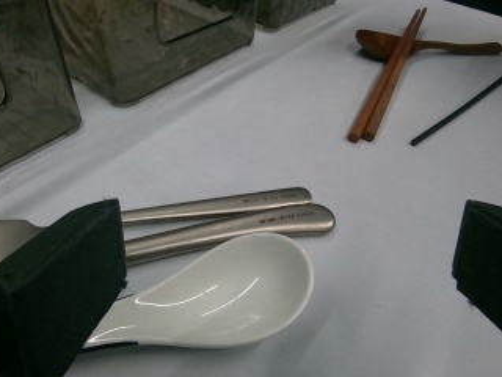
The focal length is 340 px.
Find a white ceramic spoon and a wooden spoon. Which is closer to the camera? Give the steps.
White ceramic spoon: pixel (232, 299), depth: about 13.3 cm
Wooden spoon: pixel (377, 43), depth: about 30.6 cm
Depths: 13.3 < 30.6
Closer: white ceramic spoon
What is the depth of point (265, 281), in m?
0.136
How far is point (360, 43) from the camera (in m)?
0.308
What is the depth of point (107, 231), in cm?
7.5
